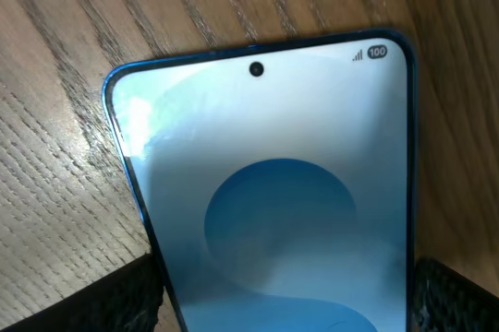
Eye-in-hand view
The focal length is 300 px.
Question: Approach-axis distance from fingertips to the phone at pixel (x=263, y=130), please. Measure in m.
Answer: 0.005

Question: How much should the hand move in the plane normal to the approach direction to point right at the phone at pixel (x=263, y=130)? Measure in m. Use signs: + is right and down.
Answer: (-0.006, -0.046)

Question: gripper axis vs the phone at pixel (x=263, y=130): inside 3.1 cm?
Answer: nope

